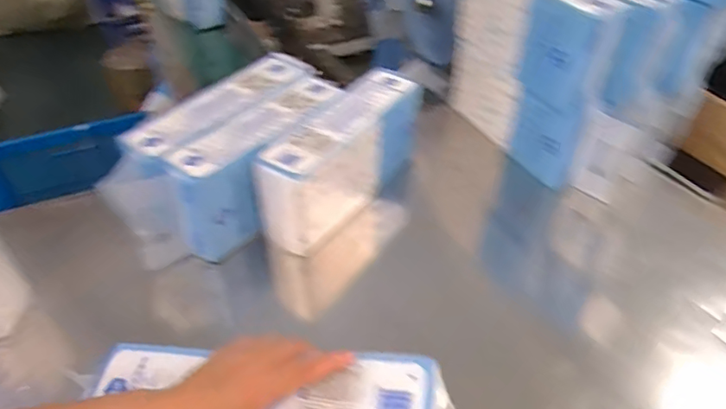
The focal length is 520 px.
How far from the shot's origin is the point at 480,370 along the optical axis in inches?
44.61

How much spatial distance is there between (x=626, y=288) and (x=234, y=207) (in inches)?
30.86

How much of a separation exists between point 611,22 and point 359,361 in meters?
0.616

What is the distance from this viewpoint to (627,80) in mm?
791

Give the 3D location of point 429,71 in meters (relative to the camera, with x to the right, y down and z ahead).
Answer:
(0.203, -0.405, 1.574)

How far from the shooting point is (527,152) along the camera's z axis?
954 mm

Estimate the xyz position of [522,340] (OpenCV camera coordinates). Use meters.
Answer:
(0.343, 0.292, 1.108)

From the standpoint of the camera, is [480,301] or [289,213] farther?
[480,301]

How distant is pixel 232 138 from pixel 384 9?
167.6 cm

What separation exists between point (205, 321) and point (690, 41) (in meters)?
0.869

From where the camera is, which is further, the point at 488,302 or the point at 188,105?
the point at 488,302

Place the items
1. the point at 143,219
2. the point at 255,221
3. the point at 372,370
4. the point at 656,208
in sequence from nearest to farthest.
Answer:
1. the point at 372,370
2. the point at 143,219
3. the point at 255,221
4. the point at 656,208

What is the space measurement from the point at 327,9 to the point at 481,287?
1.938 meters

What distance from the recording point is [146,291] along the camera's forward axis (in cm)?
78.1

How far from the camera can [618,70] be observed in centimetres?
77.9

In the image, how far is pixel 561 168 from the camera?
915 mm

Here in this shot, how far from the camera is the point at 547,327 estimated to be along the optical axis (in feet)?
3.600

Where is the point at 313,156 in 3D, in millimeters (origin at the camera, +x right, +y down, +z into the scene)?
(-71, -69, 736)

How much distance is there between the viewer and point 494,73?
0.943 m

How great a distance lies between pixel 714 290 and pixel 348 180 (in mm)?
619

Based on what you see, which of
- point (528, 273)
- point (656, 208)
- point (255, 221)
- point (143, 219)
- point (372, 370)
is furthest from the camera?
point (528, 273)

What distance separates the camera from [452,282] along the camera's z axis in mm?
1147

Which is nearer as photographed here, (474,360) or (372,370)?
(372,370)
